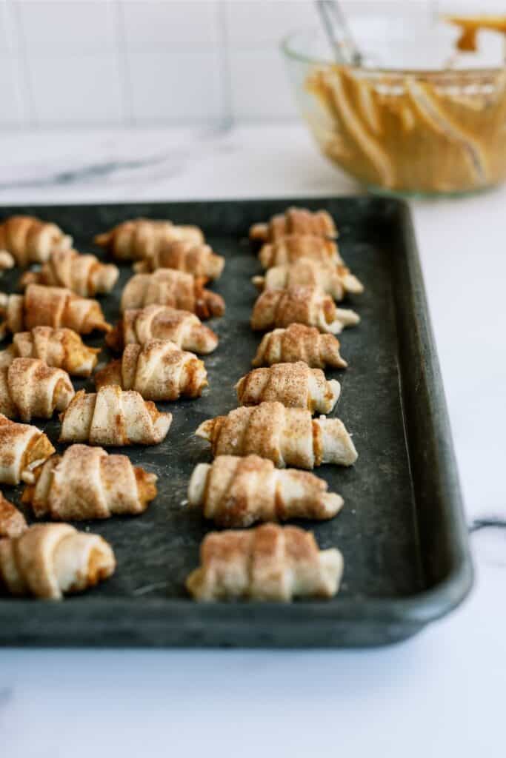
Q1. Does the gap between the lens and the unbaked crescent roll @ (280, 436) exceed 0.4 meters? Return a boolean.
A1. True

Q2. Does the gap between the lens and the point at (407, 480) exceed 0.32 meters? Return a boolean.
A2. True

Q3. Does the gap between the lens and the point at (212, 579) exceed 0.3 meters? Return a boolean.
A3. True

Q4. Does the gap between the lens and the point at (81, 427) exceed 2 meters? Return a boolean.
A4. False

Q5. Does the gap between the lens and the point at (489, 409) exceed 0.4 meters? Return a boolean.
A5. True

